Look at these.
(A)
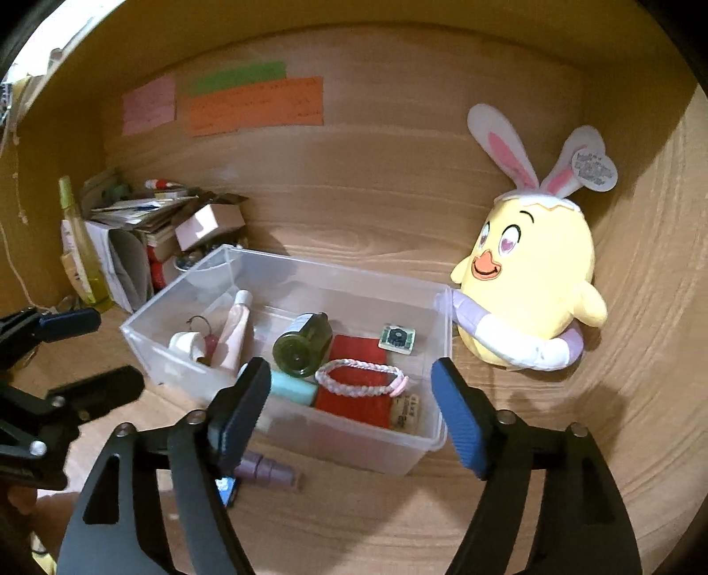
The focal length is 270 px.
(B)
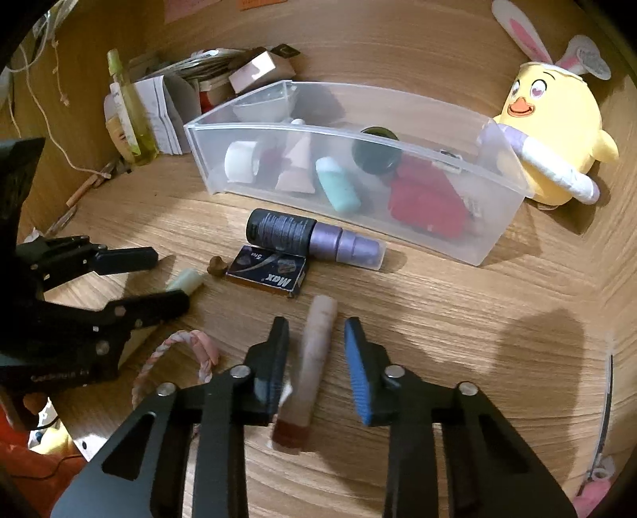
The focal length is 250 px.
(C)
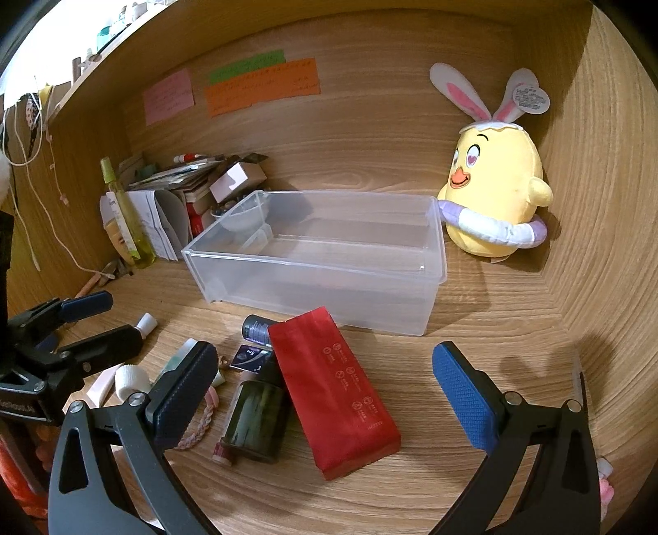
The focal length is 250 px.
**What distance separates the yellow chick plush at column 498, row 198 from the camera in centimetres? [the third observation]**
21.4 centimeters or so.

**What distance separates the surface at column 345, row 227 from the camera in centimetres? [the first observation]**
The surface at column 345, row 227 sits about 34.8 centimeters away.

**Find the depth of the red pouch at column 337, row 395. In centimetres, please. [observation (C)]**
Estimated at 15.5 centimeters.

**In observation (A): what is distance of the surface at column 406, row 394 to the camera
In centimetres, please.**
About 21.8 centimeters from the camera.

